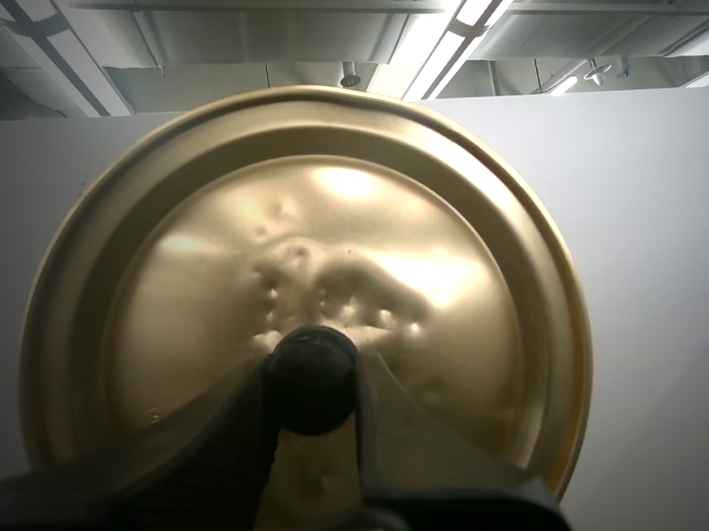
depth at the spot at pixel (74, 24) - 1.97 metres.
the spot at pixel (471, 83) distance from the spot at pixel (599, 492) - 3.72 metres.
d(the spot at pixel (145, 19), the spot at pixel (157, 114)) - 2.08 metres.
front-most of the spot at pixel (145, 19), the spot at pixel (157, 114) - The spot at pixel (157, 114).
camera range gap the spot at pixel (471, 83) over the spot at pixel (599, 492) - 3.19 metres.
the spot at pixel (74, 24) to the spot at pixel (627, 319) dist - 2.50 metres.
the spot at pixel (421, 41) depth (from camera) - 2.49 metres.
